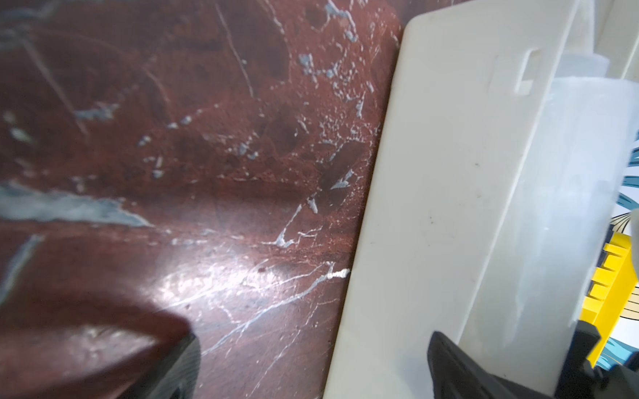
(1) How far off is point (x=382, y=326) from whoever took this picture? I need it in metres. Use a full sentence.
Solution: In camera coordinates, point (x=382, y=326) has a depth of 0.139 m.
(2) I need to know: is point (x=498, y=154) over 0.06 m from the camera?
Solution: Yes.
(3) Find the depth of point (x=207, y=49). I need it in metres. Use a full sentence.
Solution: From the lens, point (x=207, y=49) is about 0.073 m away.
(4) What distance separates point (x=346, y=397) from the camera? I need it in metres. Use a full sentence.
Solution: Point (x=346, y=397) lies at roughly 0.160 m from the camera.
(5) Depth reading at point (x=412, y=156)? I need it in metres. Use a full sentence.
Solution: Along the camera's viewing axis, point (x=412, y=156) is 0.123 m out.
(6) Which one is less deep in the scene, point (x=430, y=398) or point (x=431, y=344)? Use a full sentence.
Solution: Of point (x=431, y=344) and point (x=430, y=398), the one nearer the lens is point (x=431, y=344).
(7) Estimate the true distance between point (x=346, y=397) and point (x=207, y=49). I need it in metres. Use a full sentence.
Solution: Point (x=346, y=397) and point (x=207, y=49) are 0.194 m apart.
